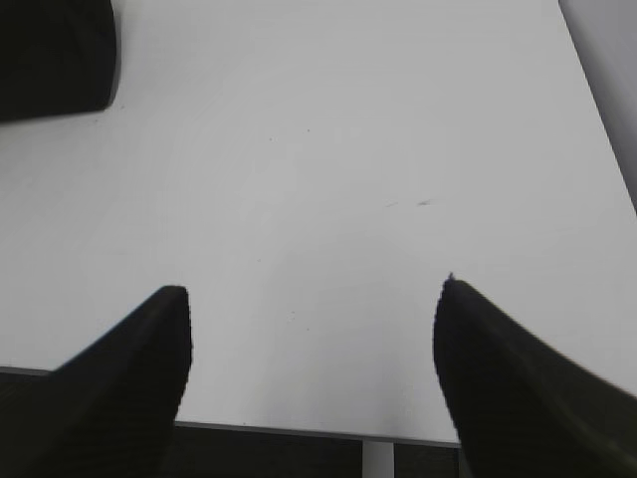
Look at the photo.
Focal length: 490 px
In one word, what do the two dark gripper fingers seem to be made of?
Plastic

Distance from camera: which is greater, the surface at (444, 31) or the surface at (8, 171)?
surface at (444, 31)

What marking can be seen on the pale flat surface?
It has a small dark smudge and a few tiny specks.

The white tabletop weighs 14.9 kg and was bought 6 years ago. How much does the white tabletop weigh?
The white tabletop weighs 14.9 kg.

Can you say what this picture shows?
A mostly bare white tabletop seen from above, with two dark gripper fingers at the bottom and part of a black object in the top left corner.

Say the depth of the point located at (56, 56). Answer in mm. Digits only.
391

